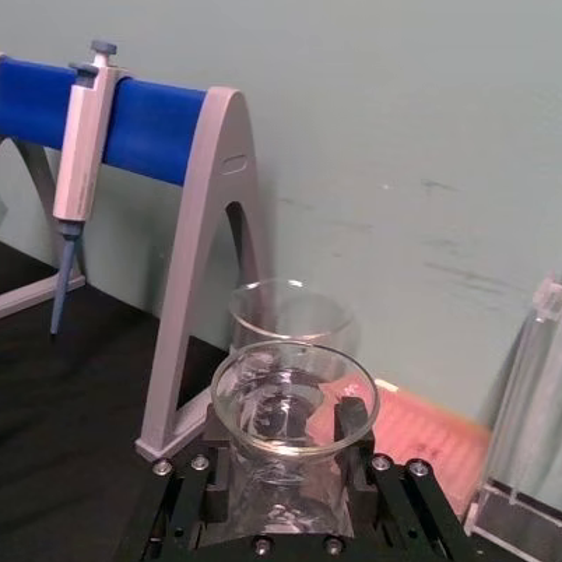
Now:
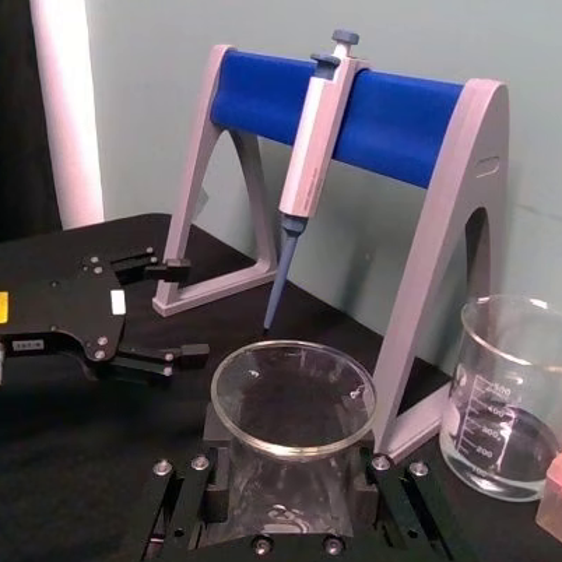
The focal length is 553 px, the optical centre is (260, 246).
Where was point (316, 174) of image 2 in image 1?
[86, 178]
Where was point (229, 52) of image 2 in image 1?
[2, 59]
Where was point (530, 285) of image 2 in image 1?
[296, 269]
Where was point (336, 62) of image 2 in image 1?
[94, 70]
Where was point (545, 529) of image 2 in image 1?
hidden
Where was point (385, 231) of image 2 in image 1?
[174, 230]
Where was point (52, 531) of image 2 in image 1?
out of view
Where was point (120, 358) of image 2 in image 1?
out of view
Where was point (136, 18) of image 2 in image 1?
out of view
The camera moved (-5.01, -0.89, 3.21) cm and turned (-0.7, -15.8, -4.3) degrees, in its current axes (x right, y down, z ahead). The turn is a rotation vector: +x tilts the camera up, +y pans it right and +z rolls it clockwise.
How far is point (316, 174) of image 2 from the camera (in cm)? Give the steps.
In image 1: (86, 178)
Lens distortion: small
Corrected for the turn = (86, 178) rotated by (0.7, 15.8, 4.3) degrees = (249, 168)
Parallax in x = 249 - 316 = -67 px
Pixels from centre = 249 - 260 = -11 px
Depth = (focal length · move right - pixels from centre · move ahead) / parallax = (553 · (-5.01) - (-11) · 3.21) / (-67) = (-2770.53 - (-35.31)) / (-67) = -2735.22 / (-67) = 40.8 cm
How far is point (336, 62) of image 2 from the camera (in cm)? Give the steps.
In image 1: (94, 70)
Lens distortion: small
Corrected for the turn = (94, 70) rotated by (0.7, 15.8, 4.3) degrees = (264, 64)
Parallax in x = 264 - 336 = -72 px
Pixels from centre = 264 - 260 = 4 px
Depth = (focal length · move right - pixels from centre · move ahead) / parallax = (553 · (-5.01) - 4 · 3.21) / (-72) = (-2770.53 - 12.84) / (-72) = -2783.37 / (-72) = 38.7 cm
